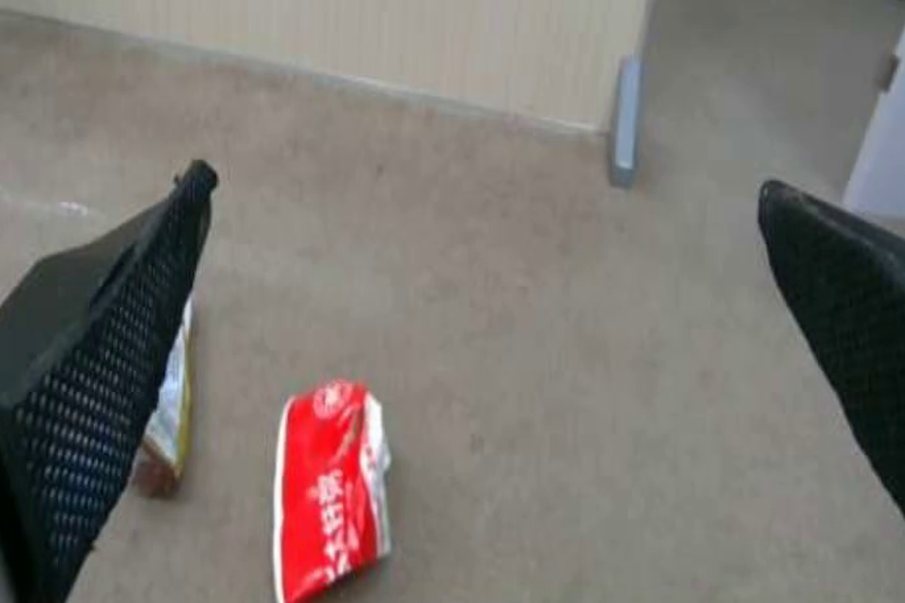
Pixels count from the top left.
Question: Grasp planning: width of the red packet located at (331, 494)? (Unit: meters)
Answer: 0.094 m.

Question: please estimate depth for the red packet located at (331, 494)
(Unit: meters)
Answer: 0.504 m.

